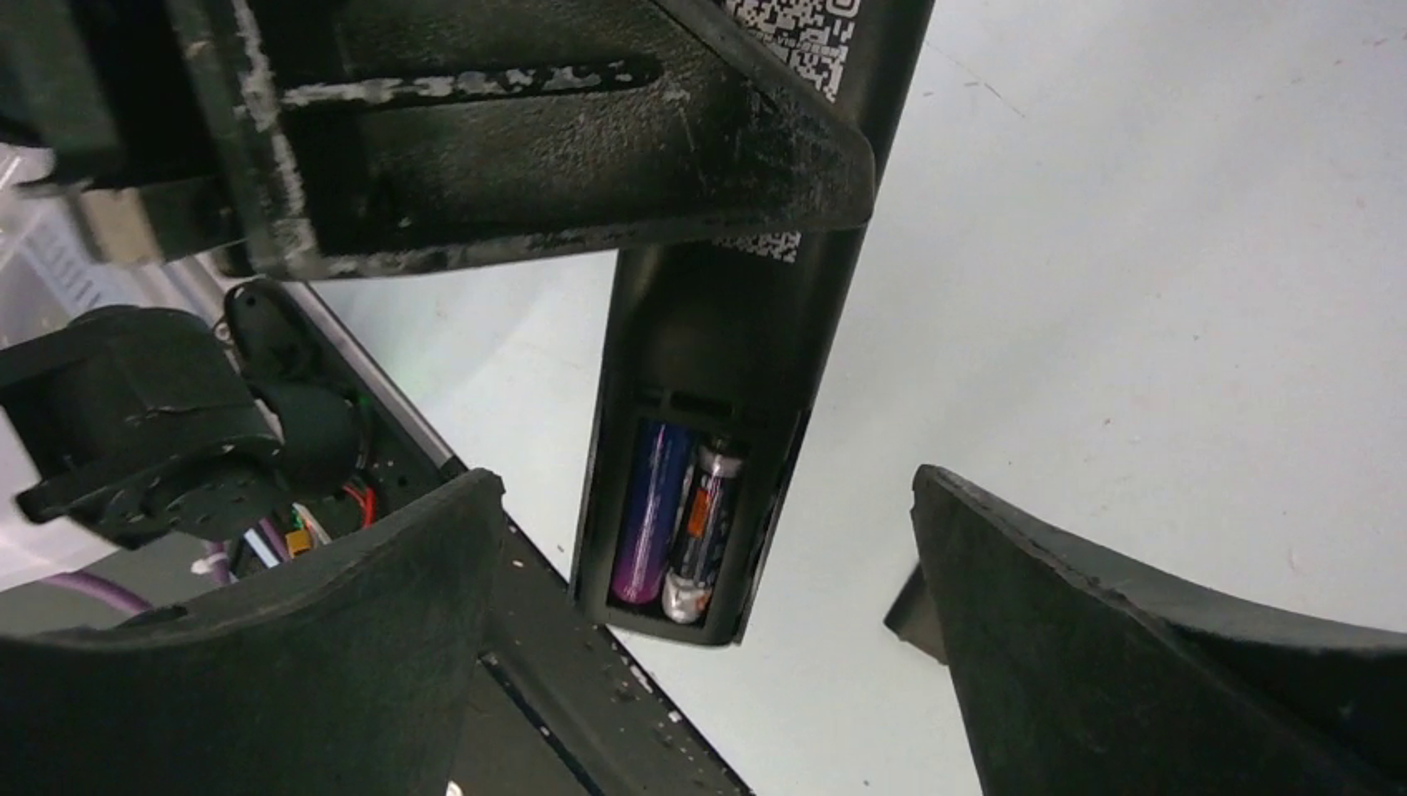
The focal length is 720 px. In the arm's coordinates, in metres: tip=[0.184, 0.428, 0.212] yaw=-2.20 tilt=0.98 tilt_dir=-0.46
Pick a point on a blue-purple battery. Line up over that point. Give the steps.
Blue-purple battery: pixel (666, 440)
Spot straight below the gripper: (706, 482)
Error right in the image: about -0.002 m
Error up in the image: about 0.008 m
Image right, in the arm's axes = (cos(yaw), sin(yaw)) = (cos(-2.20), sin(-2.20)) = (-0.589, -0.808)
Image up, in the arm's axes = (-sin(yaw), cos(yaw)) = (0.808, -0.589)
Move = error right * image right + error up * image up = -0.002 * (-0.589, -0.808) + 0.008 * (0.808, -0.589) = (0.008, -0.003) m
Target = tip + move = (0.184, 0.428) + (0.008, -0.003) = (0.192, 0.425) m
Distance to move = sqrt(0.008^2 + (-0.003)^2) = 0.009 m
Lined up before the move (within 0.02 m)? 0.009 < 0.02, so yes
